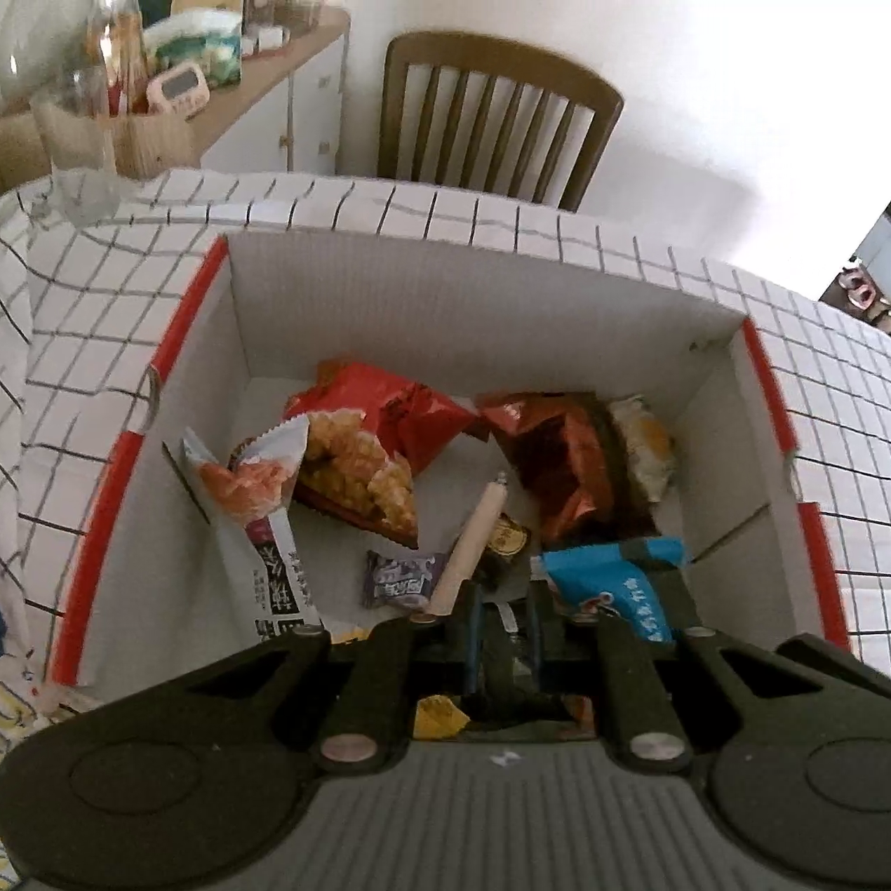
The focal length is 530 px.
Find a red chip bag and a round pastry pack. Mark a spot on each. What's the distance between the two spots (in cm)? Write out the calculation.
Red chip bag: pixel (384, 414), depth ≈ 21.1 cm
Round pastry pack: pixel (643, 443), depth ≈ 28.0 cm
Offset in the image plane ≈ 12.6 cm
Depth offset = 28.0 − 21.1 = 6.9 cm
Distance = √(offset in the image plane² + depth offset²) = √(12.6² + 6.9²) = 14.4 cm
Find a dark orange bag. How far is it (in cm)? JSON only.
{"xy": [559, 457], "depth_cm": 24.1}
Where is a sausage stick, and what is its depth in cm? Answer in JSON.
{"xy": [475, 548], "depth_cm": 22.4}
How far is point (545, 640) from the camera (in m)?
0.100
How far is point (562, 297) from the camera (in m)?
0.243
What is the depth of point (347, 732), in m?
0.060
